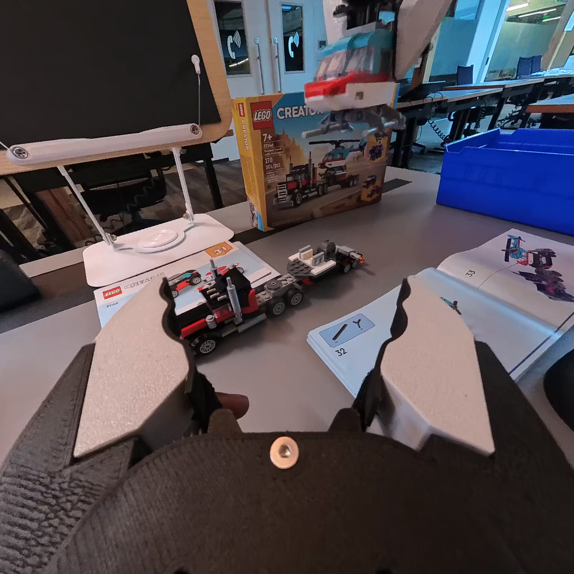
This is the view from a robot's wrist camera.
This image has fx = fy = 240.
Of the point at (32, 251) and the blue bin at (512, 177), which sits deeper in the scene? Format: JSON
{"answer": "point at (32, 251)"}

Of the helicopter at (348, 80) and the point at (283, 44), which sits deeper in the scene? Format: JSON
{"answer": "point at (283, 44)"}

Of the point at (68, 123) and the point at (485, 6), which sits deeper in the scene? Format: JSON
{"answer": "point at (485, 6)"}

Of the point at (404, 56) and the point at (117, 188), which sits deeper in the scene? Format: JSON
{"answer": "point at (117, 188)"}

